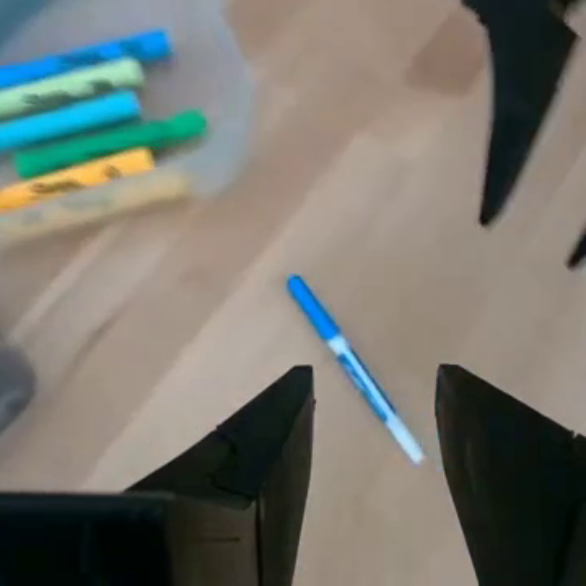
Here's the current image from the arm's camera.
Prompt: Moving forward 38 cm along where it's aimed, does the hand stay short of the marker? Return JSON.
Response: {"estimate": false}

